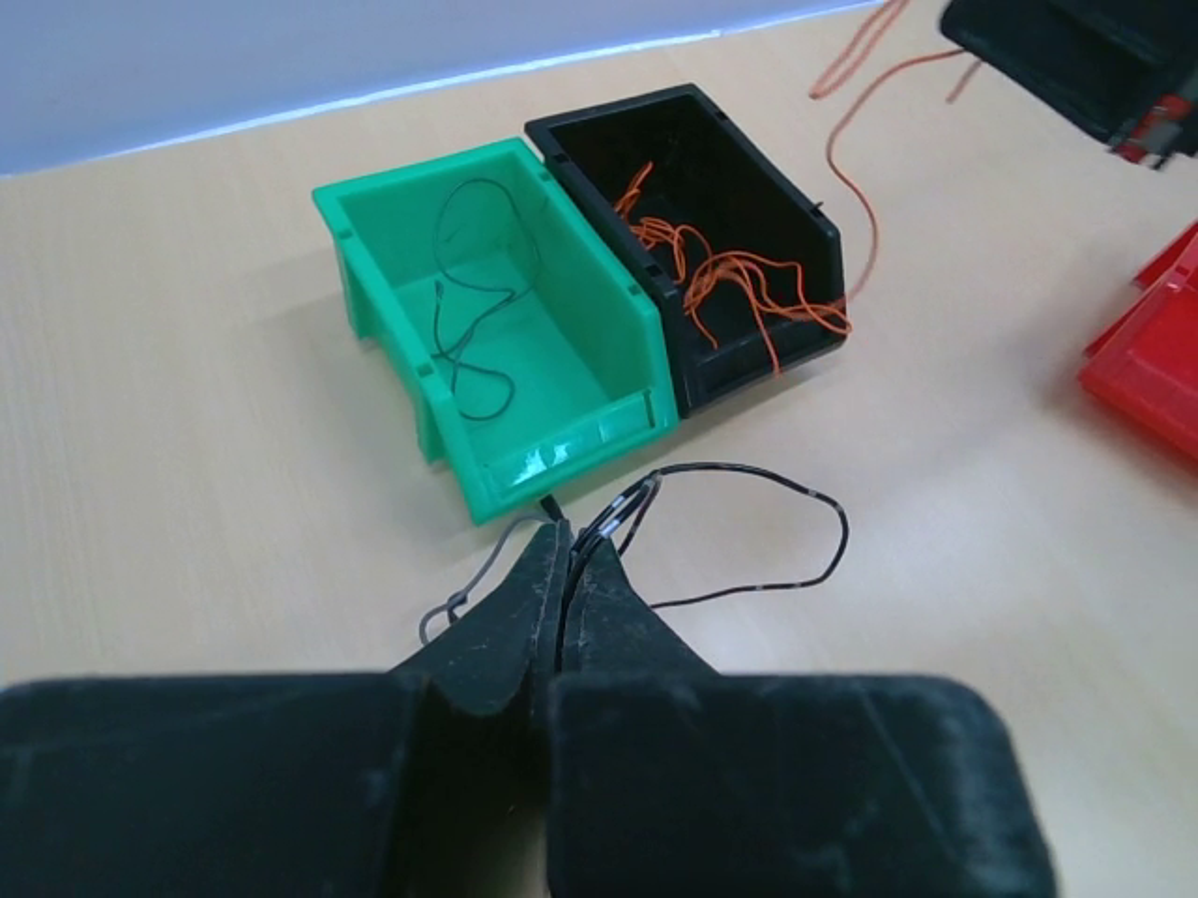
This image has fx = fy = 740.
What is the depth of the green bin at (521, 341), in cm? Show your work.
Physical size ≈ 18.2 cm
Edge pixels: (425, 163), (582, 471)
Apparent size = √((582 − 425)² + (471 − 163)²) = 346 px
Distance = focal length × physical size ÷ apparent size = 740 × 18.2 ÷ 346 = 38.9 cm
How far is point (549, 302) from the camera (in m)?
0.433
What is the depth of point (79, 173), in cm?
45.7
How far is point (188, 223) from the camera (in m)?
0.447
